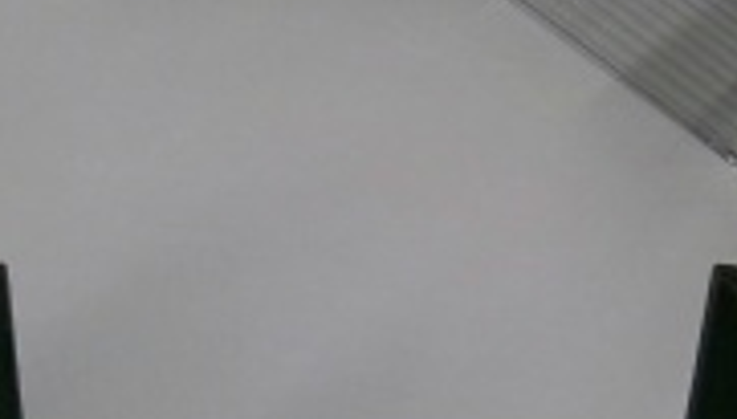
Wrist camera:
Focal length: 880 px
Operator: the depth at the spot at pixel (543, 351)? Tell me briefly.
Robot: Estimated at 0.26 metres.
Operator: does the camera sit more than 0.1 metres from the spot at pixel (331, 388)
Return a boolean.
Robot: True
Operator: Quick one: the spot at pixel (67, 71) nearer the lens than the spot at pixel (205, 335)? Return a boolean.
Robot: False
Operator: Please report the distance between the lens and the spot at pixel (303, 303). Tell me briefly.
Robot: Close to 0.25 metres.
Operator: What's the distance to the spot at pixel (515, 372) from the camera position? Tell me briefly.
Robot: Roughly 0.25 metres.
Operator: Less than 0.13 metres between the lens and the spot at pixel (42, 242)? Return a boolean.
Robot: False
